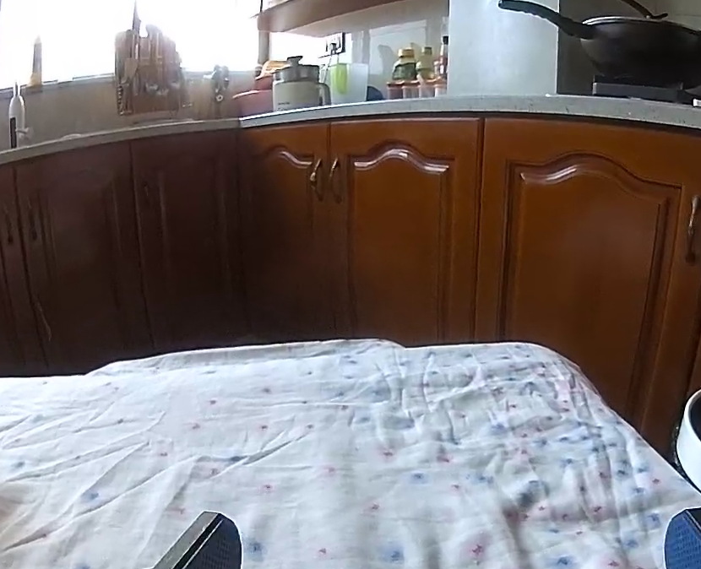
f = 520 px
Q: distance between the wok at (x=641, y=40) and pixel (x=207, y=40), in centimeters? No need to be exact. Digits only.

173

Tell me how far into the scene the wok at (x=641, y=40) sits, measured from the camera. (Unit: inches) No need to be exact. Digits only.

32

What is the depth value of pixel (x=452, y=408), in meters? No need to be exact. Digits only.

0.41

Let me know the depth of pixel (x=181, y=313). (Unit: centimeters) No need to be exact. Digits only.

156

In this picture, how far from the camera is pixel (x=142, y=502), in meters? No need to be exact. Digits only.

0.31

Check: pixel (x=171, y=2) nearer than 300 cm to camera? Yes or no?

Yes

